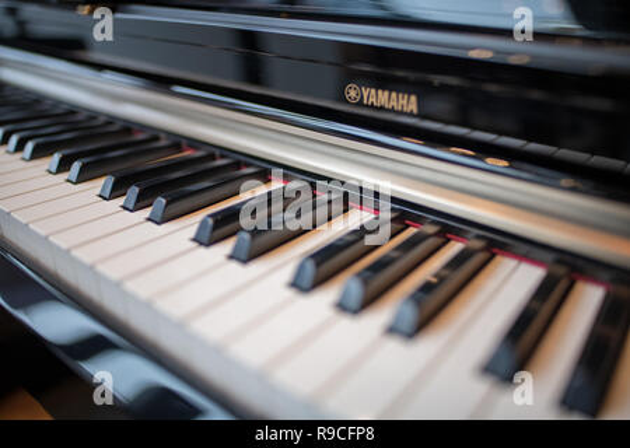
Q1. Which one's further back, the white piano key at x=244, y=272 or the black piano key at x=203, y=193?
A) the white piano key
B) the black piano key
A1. B) the black piano key

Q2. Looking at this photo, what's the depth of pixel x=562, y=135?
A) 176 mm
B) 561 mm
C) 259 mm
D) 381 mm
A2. D) 381 mm

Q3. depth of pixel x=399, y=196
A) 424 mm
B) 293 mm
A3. A) 424 mm

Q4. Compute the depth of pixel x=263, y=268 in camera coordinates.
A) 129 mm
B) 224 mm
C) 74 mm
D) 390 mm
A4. D) 390 mm

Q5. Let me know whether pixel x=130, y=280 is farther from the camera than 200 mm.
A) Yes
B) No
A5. A) Yes

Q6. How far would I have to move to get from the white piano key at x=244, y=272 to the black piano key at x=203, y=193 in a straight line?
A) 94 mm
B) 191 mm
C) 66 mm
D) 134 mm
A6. A) 94 mm

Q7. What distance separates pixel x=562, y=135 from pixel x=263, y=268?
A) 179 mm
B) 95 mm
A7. A) 179 mm

